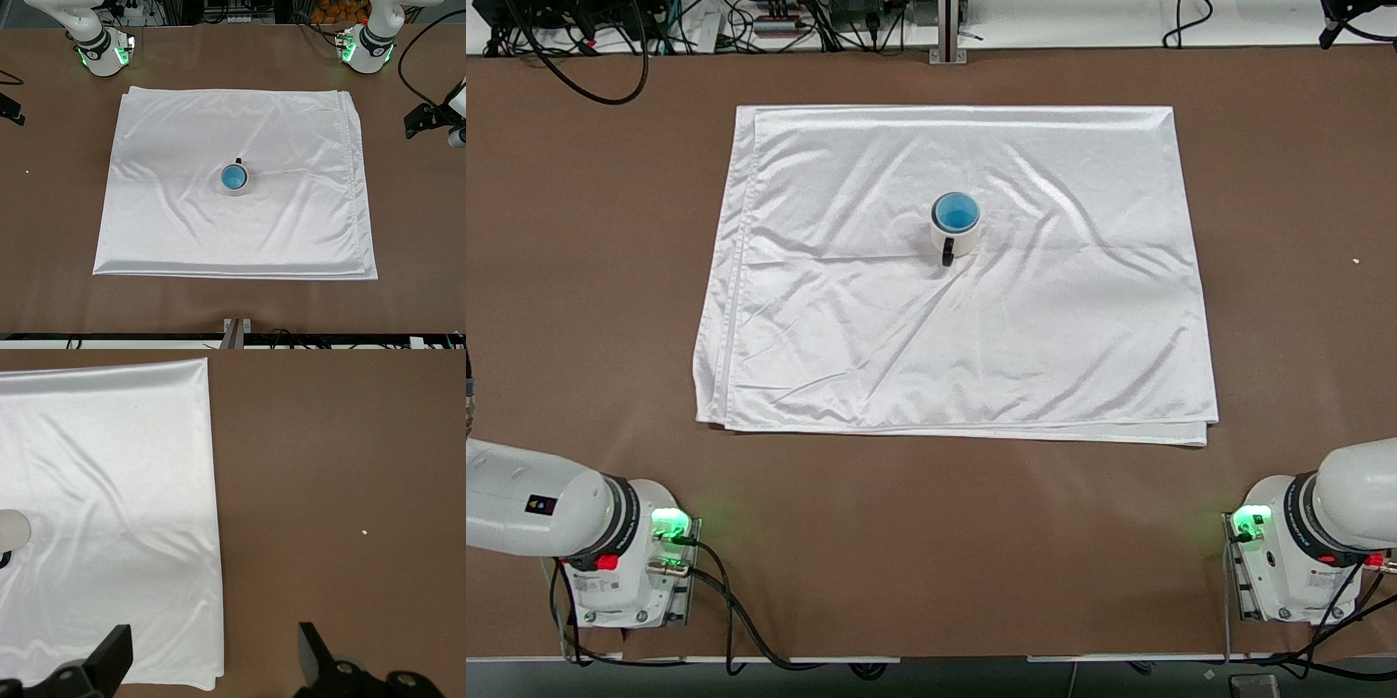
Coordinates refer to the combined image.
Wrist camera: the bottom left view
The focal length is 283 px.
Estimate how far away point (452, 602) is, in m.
0.595
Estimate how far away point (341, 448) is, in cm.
55.1
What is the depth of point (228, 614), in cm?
62.6
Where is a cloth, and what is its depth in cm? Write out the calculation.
Pixel: (109, 494)
Edge pixels: (31, 524), (218, 524)
Size in the image = 218 − 31 = 187 px
Actual size ≈ 41.2 cm
Depth = focal length × actual size / size in the image = 283 × 41.2 / 187 = 62.4 cm
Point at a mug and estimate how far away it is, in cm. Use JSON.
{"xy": [13, 530], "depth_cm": 59.6}
